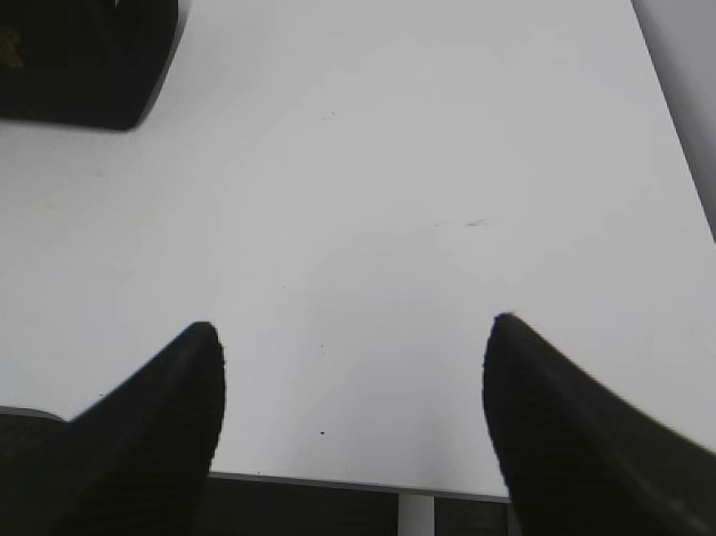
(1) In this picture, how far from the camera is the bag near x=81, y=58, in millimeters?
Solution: 403 millimeters
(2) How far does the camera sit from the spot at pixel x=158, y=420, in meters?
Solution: 0.085 meters
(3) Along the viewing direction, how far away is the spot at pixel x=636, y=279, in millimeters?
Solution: 404 millimeters
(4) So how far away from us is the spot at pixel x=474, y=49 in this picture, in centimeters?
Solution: 51.9 centimeters
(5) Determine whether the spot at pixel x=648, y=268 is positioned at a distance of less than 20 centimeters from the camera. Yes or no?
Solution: no
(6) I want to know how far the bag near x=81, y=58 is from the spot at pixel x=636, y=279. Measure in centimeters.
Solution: 42.9 centimeters
